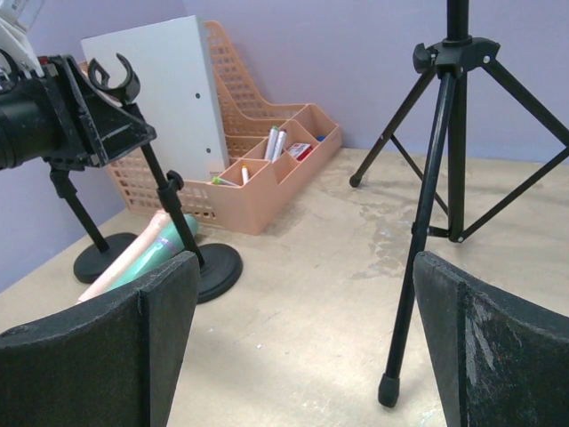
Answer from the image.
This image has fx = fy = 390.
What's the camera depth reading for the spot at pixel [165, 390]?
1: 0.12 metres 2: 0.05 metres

1

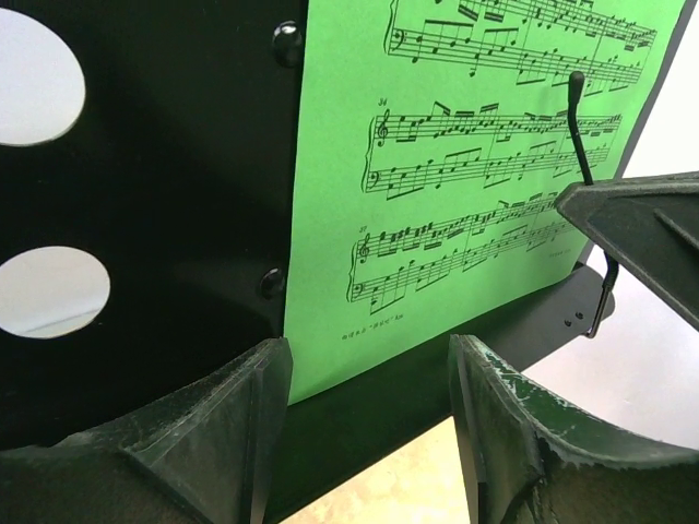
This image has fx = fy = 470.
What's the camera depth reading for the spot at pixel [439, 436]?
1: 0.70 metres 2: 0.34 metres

1

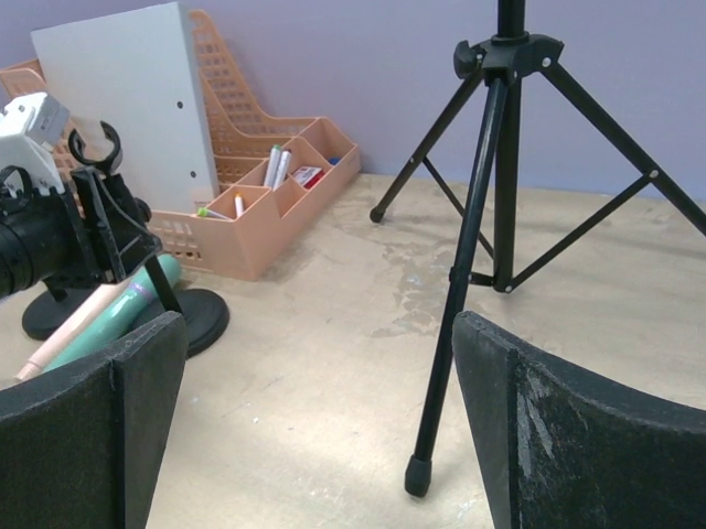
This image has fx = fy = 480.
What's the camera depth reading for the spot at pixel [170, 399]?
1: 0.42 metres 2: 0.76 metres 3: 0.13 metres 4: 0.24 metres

3

